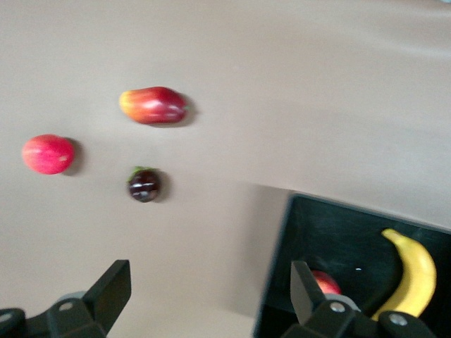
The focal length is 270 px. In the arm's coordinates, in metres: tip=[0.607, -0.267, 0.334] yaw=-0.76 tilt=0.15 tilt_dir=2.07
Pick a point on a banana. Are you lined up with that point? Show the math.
Banana: pixel (411, 298)
Spot straight below the gripper: (248, 197)
Gap right in the picture ≈ 0.260 m
Gap up in the picture ≈ -0.157 m
Picture right, in the arm's axes = (cos(yaw), sin(yaw)) = (cos(-0.76), sin(-0.76)) = (0.725, -0.689)
Picture up, in the arm's axes = (-sin(yaw), cos(yaw)) = (0.689, 0.725)
Move = gap right × picture right + gap up × picture up = 0.260 × (0.725, -0.689) + (-0.157) × (0.689, 0.725) = (0.080, -0.293) m
New position = tip + move = (0.607, -0.267) + (0.080, -0.293) = (0.687, -0.560) m
Length of the move = √(0.080² + (-0.293)²) = 0.304 m
Lined up (within 0.02 m)? 0.304 ≥ 0.02, so no
